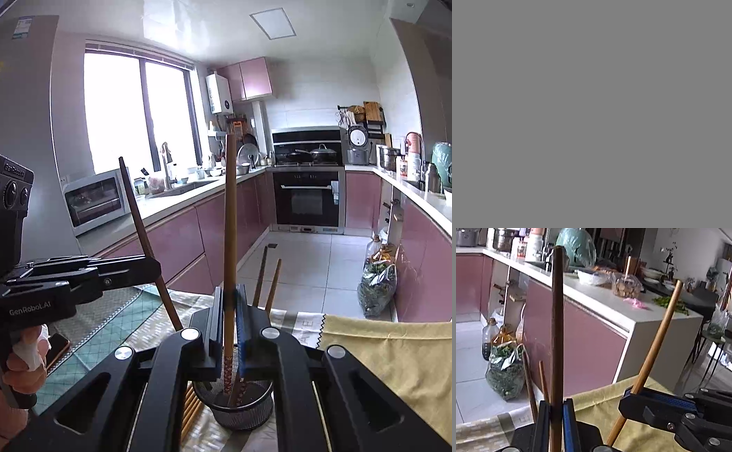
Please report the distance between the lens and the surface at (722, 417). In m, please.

0.16 m.

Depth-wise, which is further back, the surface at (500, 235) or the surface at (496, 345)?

The surface at (500, 235).

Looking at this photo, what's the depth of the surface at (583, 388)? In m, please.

1.06 m.

